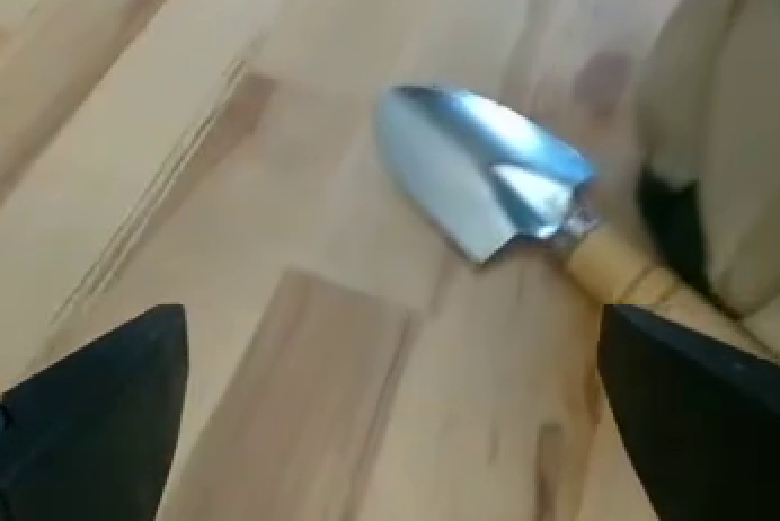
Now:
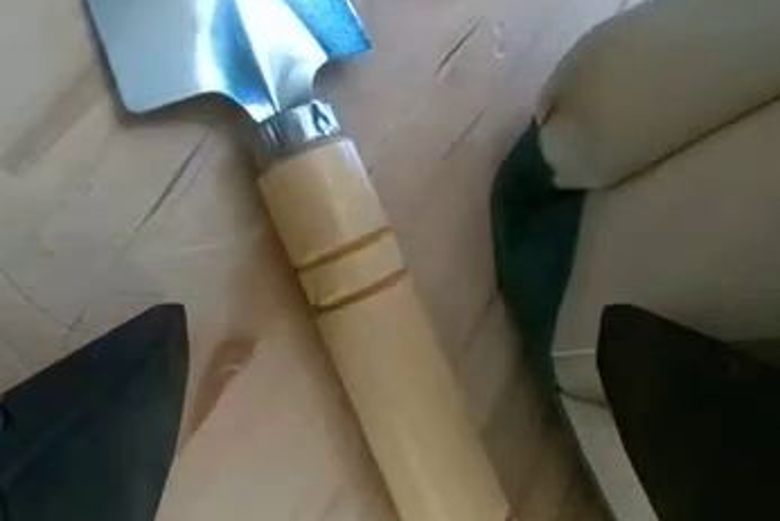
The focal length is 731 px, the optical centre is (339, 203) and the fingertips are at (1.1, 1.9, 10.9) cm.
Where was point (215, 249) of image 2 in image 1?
[557, 319]
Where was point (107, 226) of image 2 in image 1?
[494, 329]
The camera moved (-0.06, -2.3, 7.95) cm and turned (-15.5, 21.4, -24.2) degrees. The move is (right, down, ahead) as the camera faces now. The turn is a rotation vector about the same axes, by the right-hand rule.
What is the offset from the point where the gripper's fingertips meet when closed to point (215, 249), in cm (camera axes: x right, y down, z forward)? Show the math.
Match in image 1: (557, 319)
Lens distortion: small
With the camera's turn undone = (557, 319) rotated by (15.5, -21.4, 24.2) degrees = (260, 142)
Parallax in y = 142 - 249 = -107 px
Pixels from centre = 142 - 203 = -61 px
Depth = (focal length * move down - pixels from centre * move ahead) / parallax = (731 * (-2.3) - (-61) * 7.95) / (-107) = (-1681.3 - (-484.95)) / (-107) = -1196.35 / (-107) = 11.2 cm
Right of the camera = (x - centre x) * depth / focal length = (215 - 339) * 11.2 / 731 = -1.9 cm
Down from the camera = (y - centre y) * depth / focal length = (249 - 203) * 11.2 / 731 = 0.7 cm
From the fingertips = (right, down, depth) - fingertips = (-1.9, 0.7, 11.2) - (1.1, 1.9, 10.9) = (-3.0, -1.2, 0.3) cm
Would the fingertips close on that exact spot? maybe
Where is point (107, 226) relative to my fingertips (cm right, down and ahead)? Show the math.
Match in image 1: (494, 329)
Lens distortion: small
With the camera's turn undone = (494, 329) rotated by (15.5, -21.4, 24.2) degrees = (201, 127)
Parallax in y = 127 - 226 = -99 px
Pixels from centre = 127 - 203 = -76 px
Depth = (focal length * move down - pixels from centre * move ahead) / parallax = (731 * (-2.3) - (-76) * 7.95) / (-99) = (-1681.3 - (-604.2)) / (-99) = -1077.1 / (-99) = 10.9 cm
Right of the camera = (x - centre x) * depth / focal length = (107 - 339) * 10.9 / 731 = -3.5 cm
Down from the camera = (y - centre y) * depth / focal length = (226 - 203) * 10.9 / 731 = 0.3 cm
From the fingertips = (right, down, depth) - fingertips = (-3.5, 0.3, 10.9) - (1.1, 1.9, 10.9) = (-4.6, -1.6, 0.0) cm
Would the fingertips close on that exact spot? maybe
